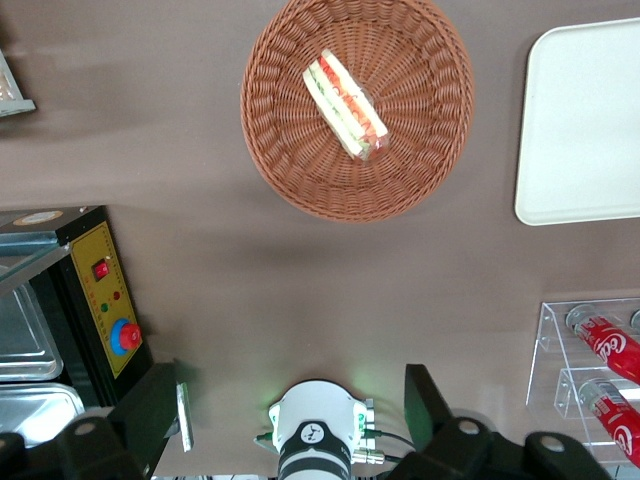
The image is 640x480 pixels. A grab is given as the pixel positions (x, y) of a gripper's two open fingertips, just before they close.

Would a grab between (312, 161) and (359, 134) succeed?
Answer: No

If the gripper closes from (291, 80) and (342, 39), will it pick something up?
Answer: No

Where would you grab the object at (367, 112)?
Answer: [[325, 139], [382, 99]]

